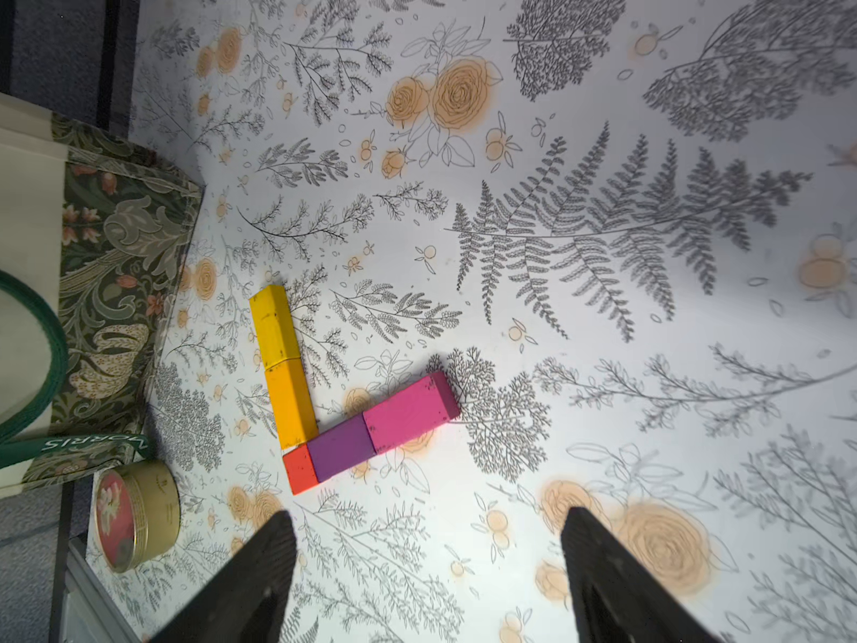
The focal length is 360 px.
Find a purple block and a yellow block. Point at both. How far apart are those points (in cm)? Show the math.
Purple block: pixel (341, 447), depth ≈ 24.9 cm
Yellow block: pixel (287, 382), depth ≈ 27.6 cm
Offset across the image ≈ 6.0 cm
Depth offset = 27.6 - 24.9 = 2.7 cm
Distance = √(offset across the image² + depth offset²) = √(6.0² + 2.7²) = 6.6 cm
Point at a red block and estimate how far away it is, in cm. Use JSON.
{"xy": [298, 463], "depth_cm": 27.0}
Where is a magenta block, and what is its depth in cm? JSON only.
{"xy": [423, 407], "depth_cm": 21.6}
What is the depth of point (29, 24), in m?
0.399
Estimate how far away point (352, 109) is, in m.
0.261
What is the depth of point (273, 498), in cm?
30.9
